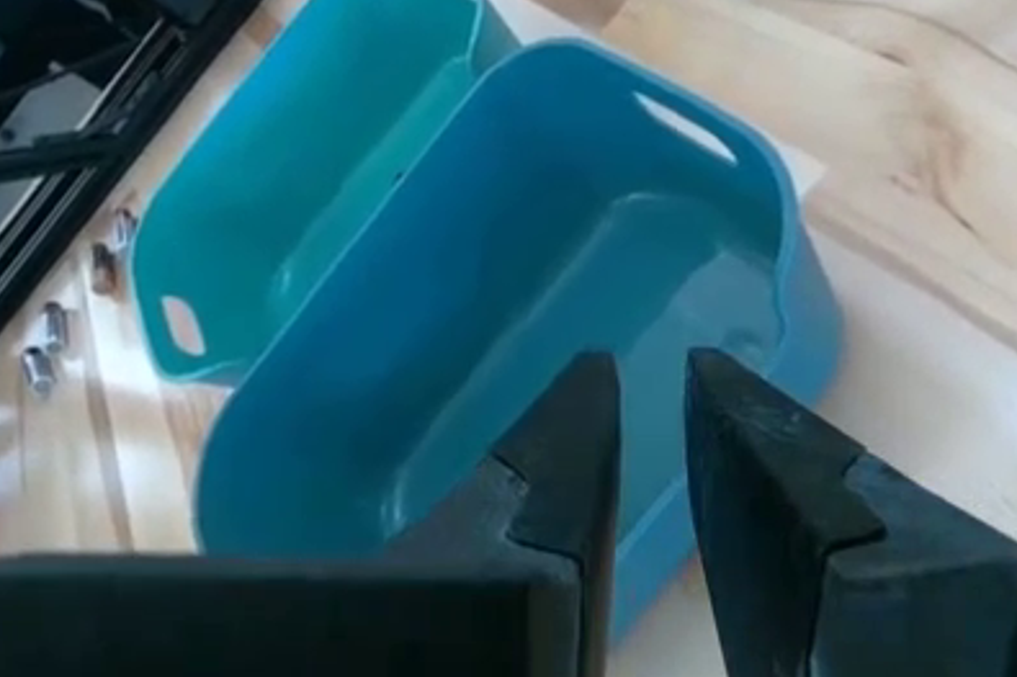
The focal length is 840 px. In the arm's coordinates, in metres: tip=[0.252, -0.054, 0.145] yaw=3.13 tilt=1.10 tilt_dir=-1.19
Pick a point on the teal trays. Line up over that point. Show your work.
Teal trays: pixel (580, 240)
Where the gripper would land: (966, 600)
Offset right in the picture ≈ -0.105 m
Offset up in the picture ≈ 0.145 m
Picture right, in the arm's axes = (cos(yaw), sin(yaw)) = (cos(3.13), sin(3.13)) = (-1.000, 0.012)
Picture up, in the arm's axes = (-sin(yaw), cos(yaw)) = (-0.012, -1.000)
Move = offset right * picture right + offset up * picture up = -0.105 * (-1.000, 0.012) + 0.145 * (-0.012, -1.000) = (0.103, -0.146) m
New position = tip + move = (0.252, -0.054) + (0.103, -0.146) = (0.355, -0.200) m
Length of the move = sqrt(0.103^2 + (-0.146)^2) = 0.179 m
Lined up before the move (within 0.02 m)? 0.179 >= 0.02, so no
